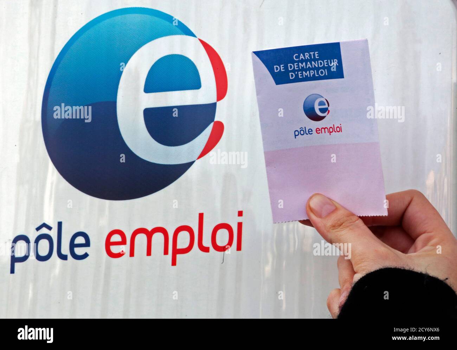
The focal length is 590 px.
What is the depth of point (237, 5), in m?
0.424
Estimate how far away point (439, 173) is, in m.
0.424
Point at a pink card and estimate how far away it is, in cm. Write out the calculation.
Position in the image: (319, 128)
Opposite edges: (306, 46), (332, 198)
Apparent size = √((332 − 306)² + (198 − 46)²) = 154 px
Physical size ≈ 9.3 cm
Distance = focal length × physical size ÷ apparent size = 590 × 9.3 ÷ 154 = 35.6 cm
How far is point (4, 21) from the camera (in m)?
0.430
